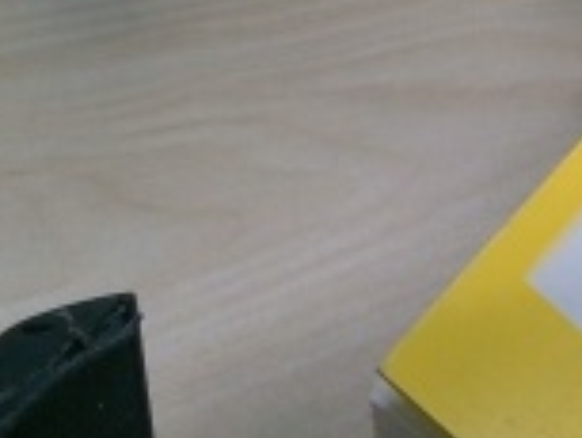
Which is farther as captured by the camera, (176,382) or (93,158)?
(93,158)

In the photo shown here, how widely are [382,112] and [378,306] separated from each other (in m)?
0.05

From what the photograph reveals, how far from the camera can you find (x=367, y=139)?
0.584 feet

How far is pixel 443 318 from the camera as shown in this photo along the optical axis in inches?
3.45

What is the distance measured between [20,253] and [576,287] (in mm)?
111

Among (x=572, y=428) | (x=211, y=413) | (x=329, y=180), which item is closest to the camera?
(x=572, y=428)

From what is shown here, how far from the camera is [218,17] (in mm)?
200

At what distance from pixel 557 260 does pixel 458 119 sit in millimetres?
93

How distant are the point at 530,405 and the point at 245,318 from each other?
0.08 m

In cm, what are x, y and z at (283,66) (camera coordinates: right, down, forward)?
(-0.1, -3.3, 19.1)

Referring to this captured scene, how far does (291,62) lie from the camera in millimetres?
191

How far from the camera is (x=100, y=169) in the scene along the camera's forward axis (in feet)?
0.58

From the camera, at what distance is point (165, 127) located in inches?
7.17

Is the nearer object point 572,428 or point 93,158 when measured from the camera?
point 572,428

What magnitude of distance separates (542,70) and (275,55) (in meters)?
0.06

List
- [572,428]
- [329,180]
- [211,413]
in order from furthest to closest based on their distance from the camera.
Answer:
[329,180], [211,413], [572,428]

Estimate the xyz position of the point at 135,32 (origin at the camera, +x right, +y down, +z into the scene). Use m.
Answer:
(-0.033, -0.041, 0.198)

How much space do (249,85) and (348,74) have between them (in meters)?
0.02

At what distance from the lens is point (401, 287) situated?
157mm

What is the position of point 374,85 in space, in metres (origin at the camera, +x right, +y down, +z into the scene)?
(0.019, -0.029, 0.186)

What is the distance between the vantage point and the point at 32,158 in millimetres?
179

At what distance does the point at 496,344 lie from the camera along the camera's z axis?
86mm
